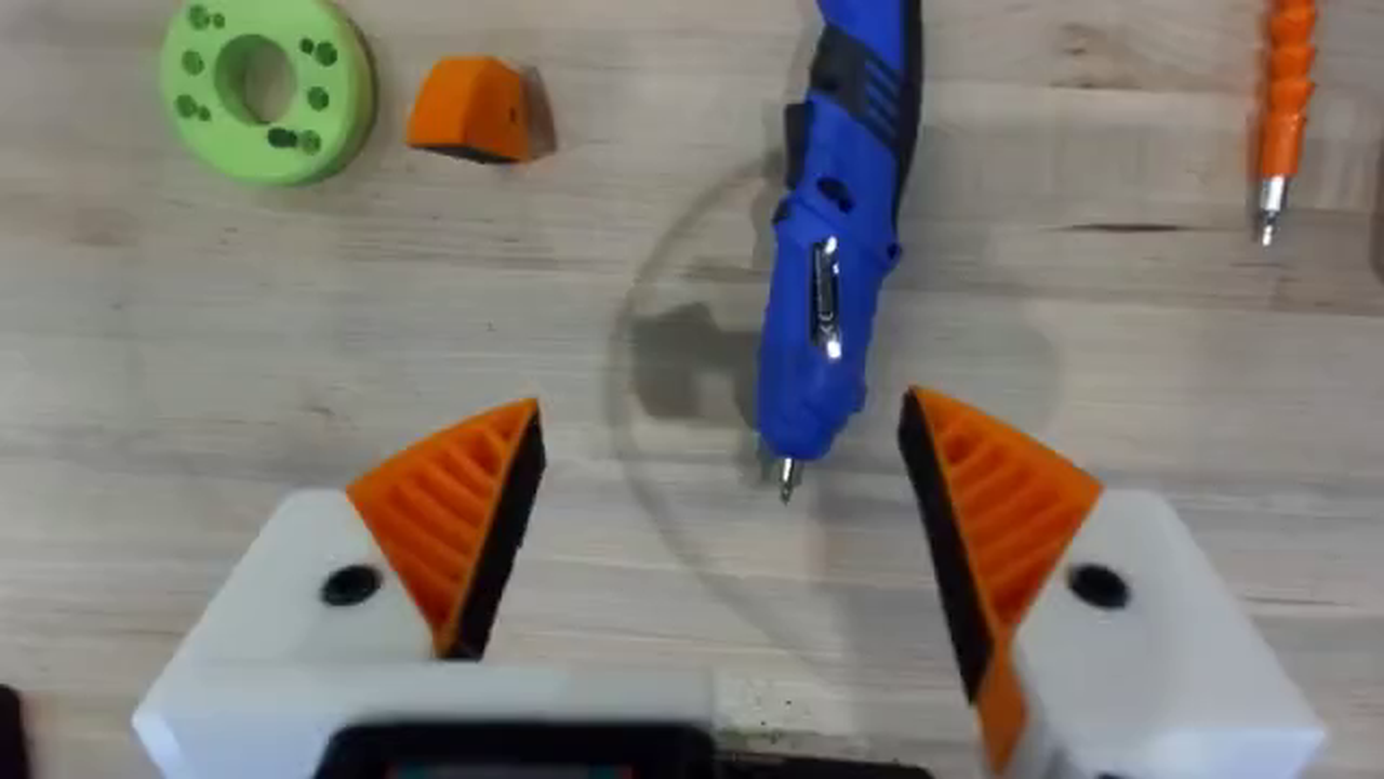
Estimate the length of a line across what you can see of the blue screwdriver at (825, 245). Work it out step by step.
Actual size ≈ 5.5 cm
Opposite edges: (772, 238), (899, 255)
Size in pixels = √((899 - 772)² + (255 - 238)²) = 128 px
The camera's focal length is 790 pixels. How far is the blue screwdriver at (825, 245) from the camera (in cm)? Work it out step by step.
Depth = focal length · actual size / size in pixels = 790 · 5.5 / 128 = 33.9 cm
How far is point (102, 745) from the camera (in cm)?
43.9
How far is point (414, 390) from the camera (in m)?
0.388
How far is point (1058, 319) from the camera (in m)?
0.362
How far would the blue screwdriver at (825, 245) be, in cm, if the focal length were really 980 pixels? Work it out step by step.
Depth = focal length · actual size / size in pixels = 980 · 5.5 / 128 = 42.1 cm
